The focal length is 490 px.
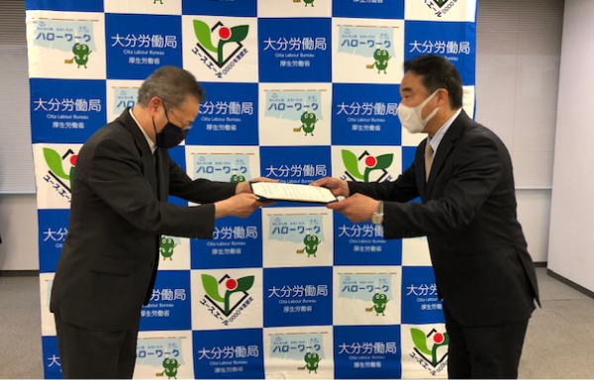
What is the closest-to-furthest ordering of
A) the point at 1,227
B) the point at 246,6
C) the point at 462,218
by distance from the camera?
the point at 462,218 < the point at 246,6 < the point at 1,227

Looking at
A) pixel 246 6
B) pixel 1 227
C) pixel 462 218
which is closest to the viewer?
pixel 462 218

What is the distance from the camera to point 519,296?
187 centimetres

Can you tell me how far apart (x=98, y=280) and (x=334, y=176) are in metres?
1.53

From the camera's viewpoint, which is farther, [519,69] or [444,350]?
[519,69]

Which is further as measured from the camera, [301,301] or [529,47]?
[529,47]

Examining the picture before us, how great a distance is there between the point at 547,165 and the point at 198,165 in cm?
398

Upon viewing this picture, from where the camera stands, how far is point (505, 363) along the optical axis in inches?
74.7

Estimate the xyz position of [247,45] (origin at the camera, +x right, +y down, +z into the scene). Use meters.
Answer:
(-0.28, -0.82, 2.79)

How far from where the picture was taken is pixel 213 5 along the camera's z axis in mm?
2746

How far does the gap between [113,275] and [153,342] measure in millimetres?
1300

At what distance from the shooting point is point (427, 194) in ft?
6.73

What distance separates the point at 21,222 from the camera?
4.98 meters

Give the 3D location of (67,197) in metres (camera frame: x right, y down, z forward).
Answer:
(-1.31, 0.04, 2.81)

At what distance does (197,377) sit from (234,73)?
1.84 metres

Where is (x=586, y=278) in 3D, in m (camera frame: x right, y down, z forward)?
(2.68, 0.82, 4.55)

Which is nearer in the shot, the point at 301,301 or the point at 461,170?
the point at 461,170

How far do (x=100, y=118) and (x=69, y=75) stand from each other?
0.28 meters

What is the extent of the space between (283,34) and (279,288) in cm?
150

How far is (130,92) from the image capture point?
2760 mm

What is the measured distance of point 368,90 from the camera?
2.87 meters

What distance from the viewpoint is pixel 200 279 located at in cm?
293

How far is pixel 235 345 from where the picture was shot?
3.01 m
